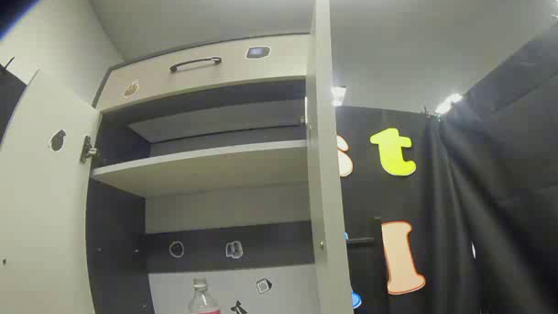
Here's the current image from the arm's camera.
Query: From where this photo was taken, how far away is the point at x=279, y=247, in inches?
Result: 28.2 in.
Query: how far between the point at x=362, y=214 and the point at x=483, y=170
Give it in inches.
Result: My estimate is 21.1 in.
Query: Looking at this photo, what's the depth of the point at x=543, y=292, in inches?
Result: Looks like 20.2 in.
